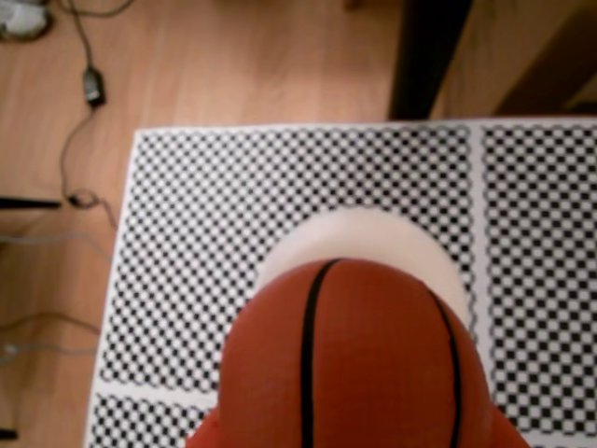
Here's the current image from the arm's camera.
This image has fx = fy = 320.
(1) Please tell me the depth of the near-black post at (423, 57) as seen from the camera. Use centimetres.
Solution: 19.7 centimetres.
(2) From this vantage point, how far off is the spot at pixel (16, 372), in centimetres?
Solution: 89.7 centimetres.
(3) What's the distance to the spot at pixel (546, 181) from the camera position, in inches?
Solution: 8.6 inches.
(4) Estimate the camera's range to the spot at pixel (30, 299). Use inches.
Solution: 36.5 inches.
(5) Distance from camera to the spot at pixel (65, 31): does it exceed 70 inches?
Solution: No.
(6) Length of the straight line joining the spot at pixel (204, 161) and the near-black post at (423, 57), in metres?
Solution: 0.175 metres.
